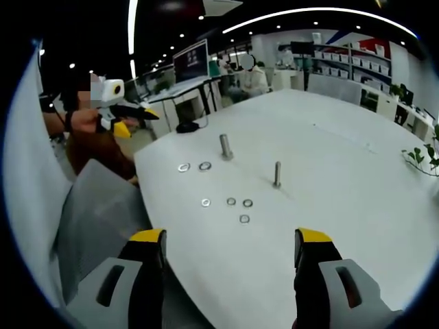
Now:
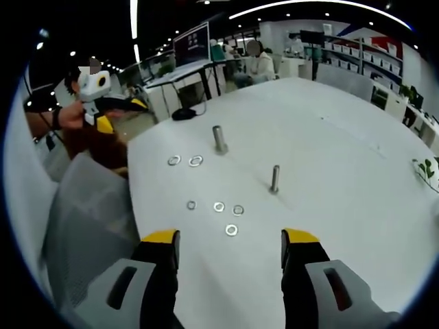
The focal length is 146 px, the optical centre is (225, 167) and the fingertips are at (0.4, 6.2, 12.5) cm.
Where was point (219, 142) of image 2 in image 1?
[225, 149]
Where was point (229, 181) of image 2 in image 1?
[237, 181]
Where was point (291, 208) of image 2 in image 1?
[292, 198]
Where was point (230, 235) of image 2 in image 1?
[243, 224]
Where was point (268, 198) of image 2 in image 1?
[272, 192]
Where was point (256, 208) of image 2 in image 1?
[263, 200]
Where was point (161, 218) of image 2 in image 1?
[177, 217]
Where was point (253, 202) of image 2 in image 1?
[260, 196]
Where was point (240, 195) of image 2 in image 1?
[248, 192]
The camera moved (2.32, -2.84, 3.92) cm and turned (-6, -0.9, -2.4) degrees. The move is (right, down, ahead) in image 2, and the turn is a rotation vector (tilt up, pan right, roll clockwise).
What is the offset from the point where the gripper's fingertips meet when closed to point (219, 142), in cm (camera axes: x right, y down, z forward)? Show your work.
Same point in image 1: (225, 149)
Lens distortion: small
Corrected for the turn = (225, 149) rotated by (6, 0.9, 2.4) degrees = (228, 133)
Disparity in x = 228 − 219 = 9 px, too small to triangulate
Depth ≈ 32.3 cm
Right of the camera = (x − centre x) × depth ÷ focal length = (219 − 225) × 32.3 ÷ 146 = -1.3 cm
Down from the camera = (y − centre y) × depth ÷ focal length = (142 − 167) × 32.3 ÷ 146 = -5.5 cm
From the fingertips = (right, down, depth) − fingertips = (-1.3, -5.5, 32.3) − (0.4, 6.2, 12.5) = (-1.7, -11.7, 19.8) cm
Between the fingers? no
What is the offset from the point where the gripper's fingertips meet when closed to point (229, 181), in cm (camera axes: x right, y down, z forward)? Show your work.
Same point in image 1: (237, 181)
Lens distortion: small
Corrected for the turn = (237, 181) rotated by (6, 0.9, 2.4) degrees = (239, 166)
Disparity in y = 166 − 181 = -15 px
Pixels from centre = 166 − 167 = -1 px
Depth = (focal length × move down − pixels from centre × move ahead) ÷ disparity = (146 × (-2.84) − (-1) × 3.92) ÷ (-15) = (-414.64 − (-3.92)) ÷ (-15) = -410.72 ÷ (-15) = 27.4 cm
Right of the camera = (x − centre x) × depth ÷ focal length = (229 − 225) × 27.4 ÷ 146 = 0.8 cm
Down from the camera = (y − centre y) × depth ÷ focal length = (181 − 167) × 27.4 ÷ 146 = 2.6 cm
From the fingertips = (right, down, depth) − fingertips = (0.8, 2.6, 27.4) − (0.4, 6.2, 12.5) = (0.4, -3.6, 14.9) cm
Between the fingers? no
